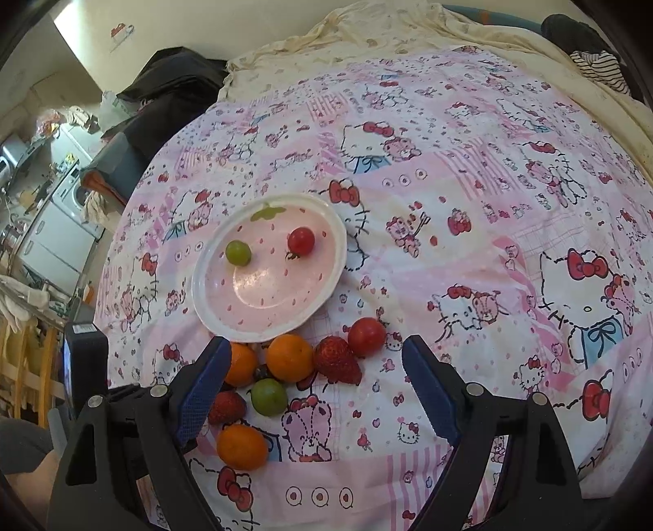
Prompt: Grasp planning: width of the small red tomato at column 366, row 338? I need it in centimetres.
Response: 3.3

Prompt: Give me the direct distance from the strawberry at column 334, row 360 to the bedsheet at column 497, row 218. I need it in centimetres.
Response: 21.5

